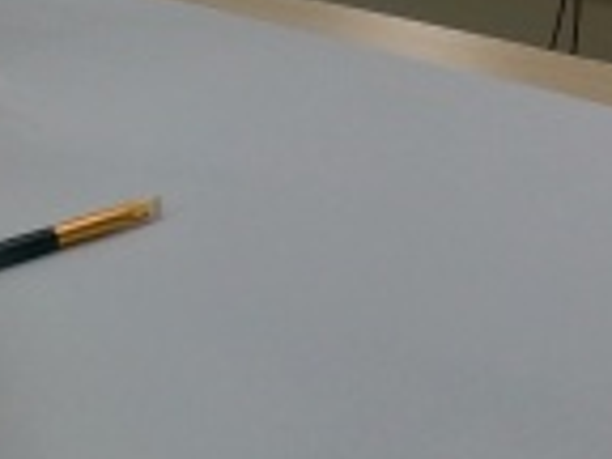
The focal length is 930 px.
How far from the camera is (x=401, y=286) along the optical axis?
31.0 cm

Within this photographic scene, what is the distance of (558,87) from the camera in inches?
19.67

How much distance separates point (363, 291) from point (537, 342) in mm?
58

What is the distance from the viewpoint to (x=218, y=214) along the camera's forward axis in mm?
346

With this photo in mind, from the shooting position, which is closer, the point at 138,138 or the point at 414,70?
the point at 138,138

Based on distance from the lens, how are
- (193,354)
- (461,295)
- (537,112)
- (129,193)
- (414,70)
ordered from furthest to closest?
(414,70), (537,112), (129,193), (461,295), (193,354)

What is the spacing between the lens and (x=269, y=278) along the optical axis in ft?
1.028

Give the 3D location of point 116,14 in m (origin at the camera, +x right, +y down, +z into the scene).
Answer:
(-0.107, -0.120, 0.524)

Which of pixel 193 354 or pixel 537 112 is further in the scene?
pixel 537 112

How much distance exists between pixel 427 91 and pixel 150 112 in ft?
0.428

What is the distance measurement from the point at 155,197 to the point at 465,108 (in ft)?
0.524

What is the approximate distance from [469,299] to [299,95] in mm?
167

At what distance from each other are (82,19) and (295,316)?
11.53 inches

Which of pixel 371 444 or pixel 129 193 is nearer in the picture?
pixel 371 444

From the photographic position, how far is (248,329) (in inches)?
11.38

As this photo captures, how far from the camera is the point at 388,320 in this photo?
295 mm

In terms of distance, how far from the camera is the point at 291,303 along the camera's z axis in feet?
0.988

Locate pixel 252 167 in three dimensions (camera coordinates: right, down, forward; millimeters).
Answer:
(-22, -25, 378)

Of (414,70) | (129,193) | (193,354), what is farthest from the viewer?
(414,70)

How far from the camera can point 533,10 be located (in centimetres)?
155.0

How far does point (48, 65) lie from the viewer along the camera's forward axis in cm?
46.1

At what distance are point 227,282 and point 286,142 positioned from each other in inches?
4.17

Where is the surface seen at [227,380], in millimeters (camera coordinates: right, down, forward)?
(-23, 45, 268)
